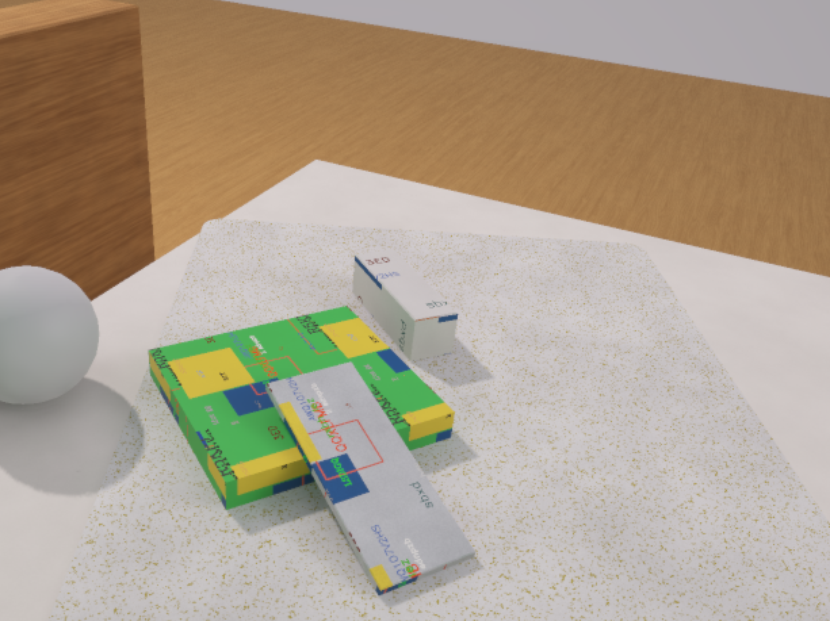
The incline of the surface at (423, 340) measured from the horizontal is 90 deg.
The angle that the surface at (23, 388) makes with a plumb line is 17 deg.
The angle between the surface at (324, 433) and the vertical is 77 deg.
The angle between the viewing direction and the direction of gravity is 60 deg.
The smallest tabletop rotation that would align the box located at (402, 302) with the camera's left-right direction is 63 deg.
